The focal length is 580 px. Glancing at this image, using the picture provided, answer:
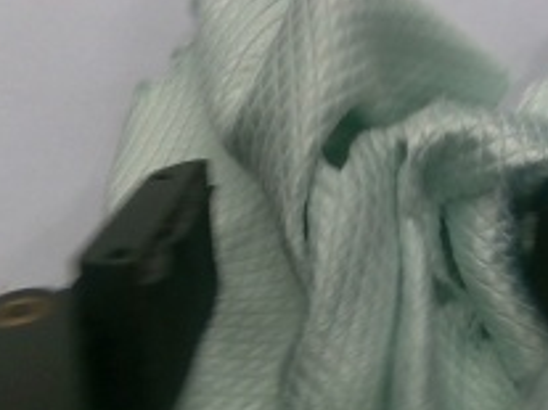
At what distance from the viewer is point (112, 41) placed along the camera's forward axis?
15.3 centimetres

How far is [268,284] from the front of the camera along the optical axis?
9.6 centimetres

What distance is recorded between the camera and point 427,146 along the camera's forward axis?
84 mm

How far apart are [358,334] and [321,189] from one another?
0.86 inches

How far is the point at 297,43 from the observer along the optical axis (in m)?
0.083

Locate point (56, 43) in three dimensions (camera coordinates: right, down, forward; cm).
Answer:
(-5.5, -4.1, 15.5)

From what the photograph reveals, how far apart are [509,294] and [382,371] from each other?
23 millimetres

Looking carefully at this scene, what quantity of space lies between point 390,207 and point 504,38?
81 millimetres

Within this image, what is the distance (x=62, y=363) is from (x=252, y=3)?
65 millimetres

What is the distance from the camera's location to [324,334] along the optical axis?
0.082m

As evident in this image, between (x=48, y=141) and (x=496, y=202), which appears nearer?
(x=496, y=202)

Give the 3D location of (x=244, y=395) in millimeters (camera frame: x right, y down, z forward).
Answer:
(-4, 29, 89)

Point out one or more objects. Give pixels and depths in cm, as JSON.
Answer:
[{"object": "cloth", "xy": [361, 279], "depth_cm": 8.3}]

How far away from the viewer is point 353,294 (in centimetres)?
8.3

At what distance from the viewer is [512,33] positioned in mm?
142

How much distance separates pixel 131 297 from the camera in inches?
2.77

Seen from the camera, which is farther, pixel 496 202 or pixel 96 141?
pixel 96 141
